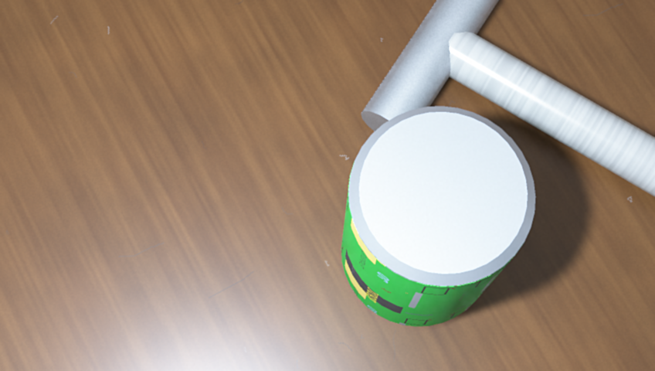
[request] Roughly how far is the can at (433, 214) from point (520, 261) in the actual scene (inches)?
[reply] Best guess: 4.9 inches.
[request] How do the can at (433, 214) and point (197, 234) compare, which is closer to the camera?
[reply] The can at (433, 214) is closer to the camera.
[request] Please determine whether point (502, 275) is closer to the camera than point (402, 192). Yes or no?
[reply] No
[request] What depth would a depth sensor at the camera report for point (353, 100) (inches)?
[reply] Roughly 20.7 inches from the viewpoint.
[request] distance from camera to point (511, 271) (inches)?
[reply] 19.8 inches.
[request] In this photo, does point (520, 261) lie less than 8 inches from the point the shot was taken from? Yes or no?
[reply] No
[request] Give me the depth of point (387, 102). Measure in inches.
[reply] Roughly 19.6 inches.
